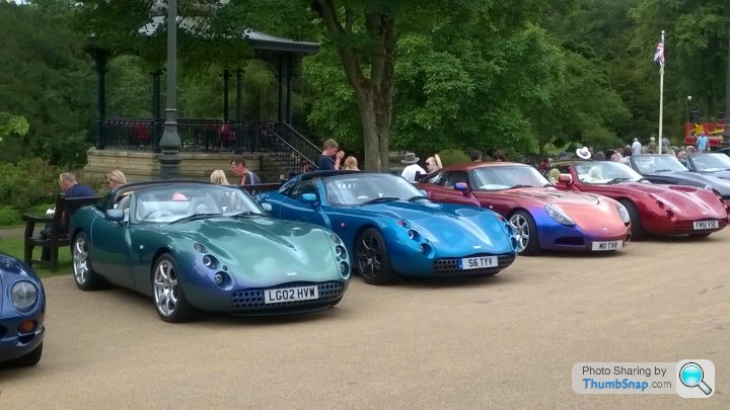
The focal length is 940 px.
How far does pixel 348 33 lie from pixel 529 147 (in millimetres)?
24187

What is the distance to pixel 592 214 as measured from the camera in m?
13.7

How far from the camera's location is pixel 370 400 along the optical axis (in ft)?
19.8

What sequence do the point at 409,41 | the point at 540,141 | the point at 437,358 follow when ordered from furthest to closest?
the point at 540,141 → the point at 409,41 → the point at 437,358

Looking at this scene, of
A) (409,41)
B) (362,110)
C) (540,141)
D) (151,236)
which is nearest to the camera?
(151,236)

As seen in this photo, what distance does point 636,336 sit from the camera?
25.7 ft

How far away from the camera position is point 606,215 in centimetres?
1379

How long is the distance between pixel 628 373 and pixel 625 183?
33.9ft

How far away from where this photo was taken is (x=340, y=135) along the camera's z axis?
4019 cm

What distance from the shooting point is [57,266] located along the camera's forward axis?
12.8 meters

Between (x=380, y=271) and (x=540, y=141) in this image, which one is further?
(x=540, y=141)

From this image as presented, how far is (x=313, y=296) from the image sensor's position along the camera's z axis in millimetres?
8742

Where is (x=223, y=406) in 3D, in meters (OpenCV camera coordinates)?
(-0.90, 1.28, 5.96)

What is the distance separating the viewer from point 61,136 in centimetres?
5088

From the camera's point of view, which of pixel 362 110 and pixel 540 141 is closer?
pixel 362 110

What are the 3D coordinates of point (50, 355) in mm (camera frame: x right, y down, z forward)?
(-2567, 1232, 7684)

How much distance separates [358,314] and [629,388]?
3.52m

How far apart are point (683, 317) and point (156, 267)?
5029 millimetres

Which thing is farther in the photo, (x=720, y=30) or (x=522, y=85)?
(x=720, y=30)

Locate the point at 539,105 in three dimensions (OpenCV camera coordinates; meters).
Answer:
(7.87, -4.47, 42.41)

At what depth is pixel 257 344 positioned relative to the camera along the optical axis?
7.88m

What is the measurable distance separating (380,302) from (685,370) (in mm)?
3986

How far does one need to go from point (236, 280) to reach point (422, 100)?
31586 millimetres
